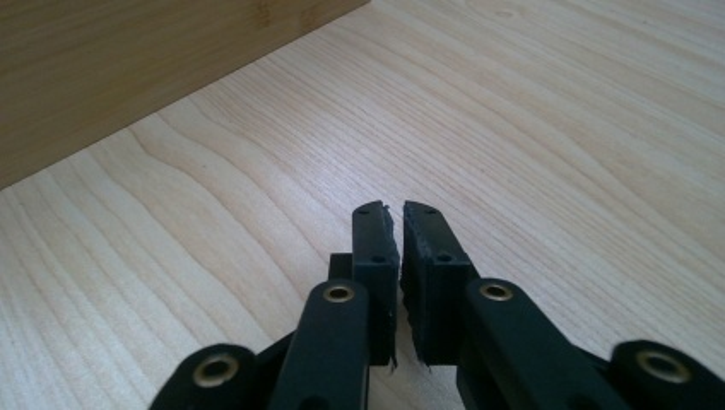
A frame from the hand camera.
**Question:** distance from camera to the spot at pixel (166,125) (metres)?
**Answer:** Approximately 0.152 m

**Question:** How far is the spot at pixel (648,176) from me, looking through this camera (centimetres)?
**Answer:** Approximately 14.0 cm

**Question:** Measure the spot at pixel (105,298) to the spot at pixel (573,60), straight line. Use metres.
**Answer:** Approximately 0.219 m

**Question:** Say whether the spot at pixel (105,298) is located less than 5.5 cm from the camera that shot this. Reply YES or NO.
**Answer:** NO

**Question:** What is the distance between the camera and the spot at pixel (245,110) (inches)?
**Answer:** Approximately 6.2 in

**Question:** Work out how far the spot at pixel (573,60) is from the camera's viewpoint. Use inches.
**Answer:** Approximately 7.2 in

